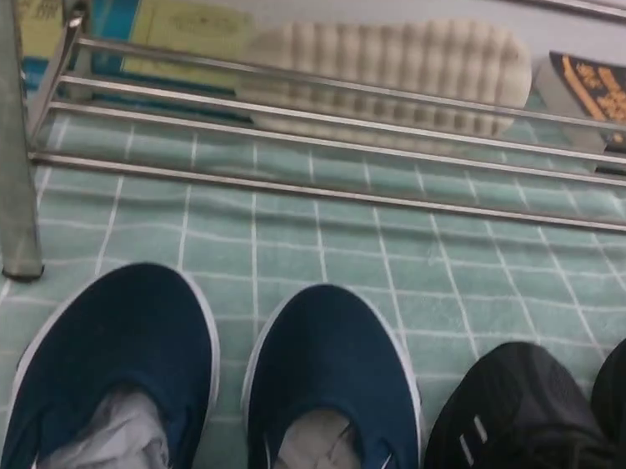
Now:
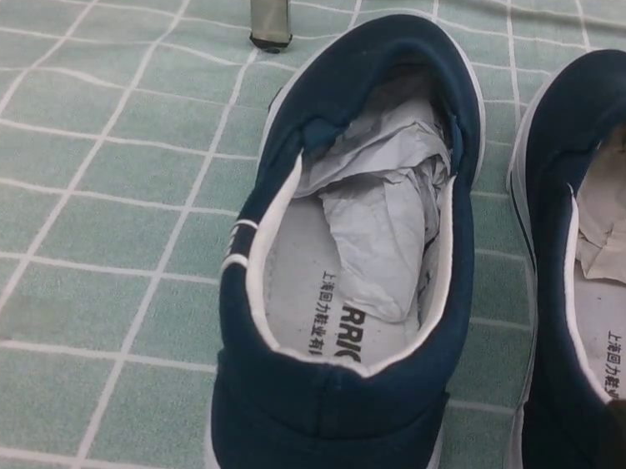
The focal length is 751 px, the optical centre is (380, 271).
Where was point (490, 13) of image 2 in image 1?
[236, 219]
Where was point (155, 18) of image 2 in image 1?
out of view
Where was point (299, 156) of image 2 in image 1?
[34, 464]
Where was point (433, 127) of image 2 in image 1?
[154, 418]
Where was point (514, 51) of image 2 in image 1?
[257, 259]
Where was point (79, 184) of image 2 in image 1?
out of view
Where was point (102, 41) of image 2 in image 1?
out of view
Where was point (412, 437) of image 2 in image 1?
out of view
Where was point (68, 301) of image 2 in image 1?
out of view
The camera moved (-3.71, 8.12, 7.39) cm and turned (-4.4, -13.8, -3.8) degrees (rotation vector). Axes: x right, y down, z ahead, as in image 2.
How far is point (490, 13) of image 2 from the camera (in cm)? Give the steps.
Same point in image 1: (236, 219)
Lens distortion: small
With the camera's turn undone = (236, 219) rotated by (4.4, 13.8, 3.8) degrees = (424, 158)
Disparity in y = 158 − 13 = 145 px
Pixels from centre = 158 − 271 = -113 px
Depth = (focal length × move down − pixels from centre × move ahead) ÷ disparity = (751 × 8.12 − (-113) × 7.39) ÷ 145 = (6098.12 − (-835.07)) ÷ 145 = 6933.19 ÷ 145 = 47.8 cm
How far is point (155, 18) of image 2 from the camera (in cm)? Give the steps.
Same point in image 1: out of view, so can't triangulate
Estimated depth ≈ 42.9 cm
